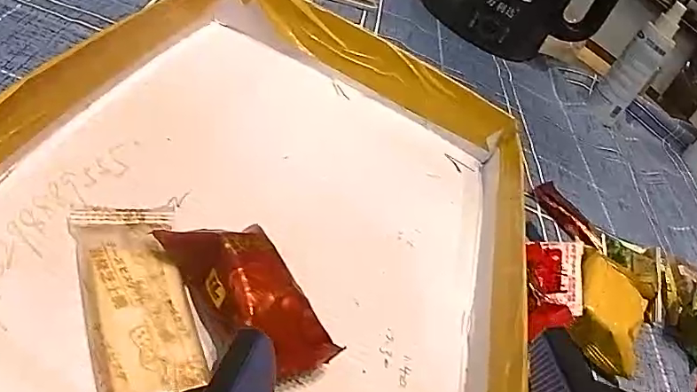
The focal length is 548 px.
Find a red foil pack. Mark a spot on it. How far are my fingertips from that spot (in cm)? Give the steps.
Where the fingertips would meet: pixel (399, 339), depth: about 13.1 cm
Red foil pack: pixel (252, 290), depth: about 17.8 cm
Forward = object depth - fingertip depth = 17.8 - 13.1 = 4.7 cm
Right of the fingertips: about -5.0 cm
Down from the fingertips: about -0.3 cm
Straight-line distance = sqrt(forward^2 + right^2 + down^2) = sqrt(4.7^2 + (-5.0)^2 + (-0.3)^2) = 6.9 cm
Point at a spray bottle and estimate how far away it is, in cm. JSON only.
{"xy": [642, 50], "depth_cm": 56.6}
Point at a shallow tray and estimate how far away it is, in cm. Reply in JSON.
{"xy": [368, 50], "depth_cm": 36.8}
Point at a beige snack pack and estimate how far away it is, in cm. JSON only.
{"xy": [137, 316], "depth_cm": 17.0}
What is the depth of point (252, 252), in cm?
19.1
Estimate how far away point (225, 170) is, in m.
0.260
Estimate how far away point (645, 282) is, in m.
0.336
